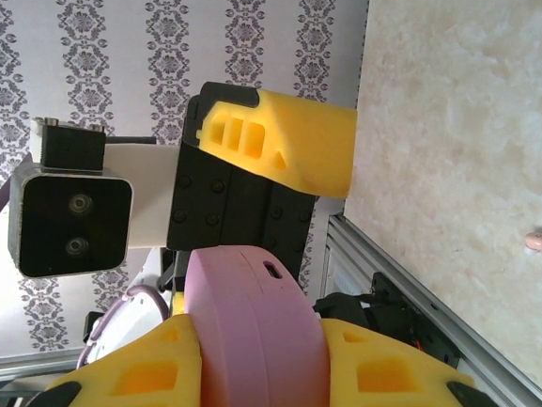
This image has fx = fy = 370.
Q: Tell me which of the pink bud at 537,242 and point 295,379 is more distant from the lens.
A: pink bud at 537,242
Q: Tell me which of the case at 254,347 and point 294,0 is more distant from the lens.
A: point 294,0
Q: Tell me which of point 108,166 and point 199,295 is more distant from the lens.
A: point 108,166
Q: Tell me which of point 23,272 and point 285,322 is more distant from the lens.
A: point 23,272
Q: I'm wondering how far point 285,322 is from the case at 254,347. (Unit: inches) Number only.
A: 0.4
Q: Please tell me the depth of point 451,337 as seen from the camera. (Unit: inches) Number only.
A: 18.8
